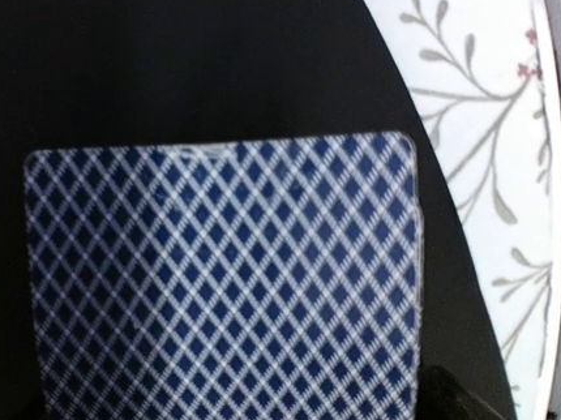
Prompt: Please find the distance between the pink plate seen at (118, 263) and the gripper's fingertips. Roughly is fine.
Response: I can't spot any pink plate.

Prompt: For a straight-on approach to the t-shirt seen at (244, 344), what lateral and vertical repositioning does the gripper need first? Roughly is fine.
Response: I can't find the t-shirt in this picture.

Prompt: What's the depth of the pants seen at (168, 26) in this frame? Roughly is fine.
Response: The camera can't see the pants from here.

